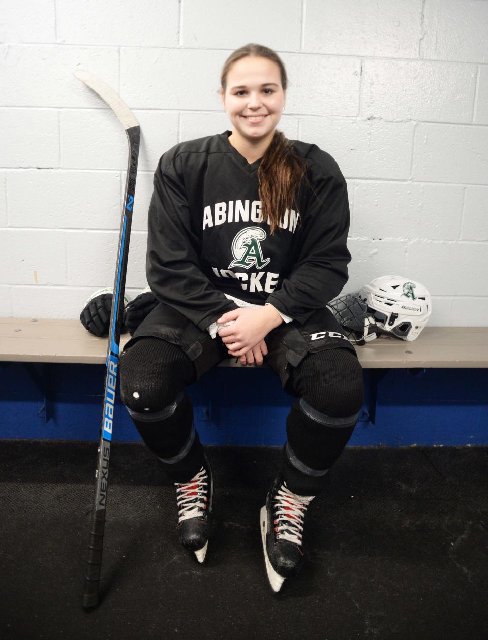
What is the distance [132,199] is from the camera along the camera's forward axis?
4.94ft

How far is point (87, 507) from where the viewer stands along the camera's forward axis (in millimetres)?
1463

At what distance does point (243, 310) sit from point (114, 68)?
38.6 inches

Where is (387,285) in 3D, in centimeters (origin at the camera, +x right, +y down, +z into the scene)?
(48, -12, 165)

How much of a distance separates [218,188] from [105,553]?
3.43 feet

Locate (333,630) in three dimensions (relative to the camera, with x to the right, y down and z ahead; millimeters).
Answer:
(197, 686, 1073)

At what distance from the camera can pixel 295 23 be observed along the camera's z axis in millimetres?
1614

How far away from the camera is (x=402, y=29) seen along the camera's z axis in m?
1.64

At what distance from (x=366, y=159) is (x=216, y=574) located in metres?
1.40

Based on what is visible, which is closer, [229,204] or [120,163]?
[229,204]

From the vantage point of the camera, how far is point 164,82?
1646 mm

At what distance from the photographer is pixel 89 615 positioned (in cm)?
109

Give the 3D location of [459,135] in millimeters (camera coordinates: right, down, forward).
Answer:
(768, -656, 1731)

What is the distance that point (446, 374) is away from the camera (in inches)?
71.7

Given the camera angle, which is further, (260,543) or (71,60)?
(71,60)

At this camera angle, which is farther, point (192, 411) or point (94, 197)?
point (94, 197)

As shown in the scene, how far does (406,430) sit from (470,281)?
620 millimetres

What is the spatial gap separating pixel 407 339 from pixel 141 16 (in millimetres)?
1396

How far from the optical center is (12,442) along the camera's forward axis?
1804 millimetres

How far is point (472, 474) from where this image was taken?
169cm

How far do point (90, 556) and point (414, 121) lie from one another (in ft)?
5.49
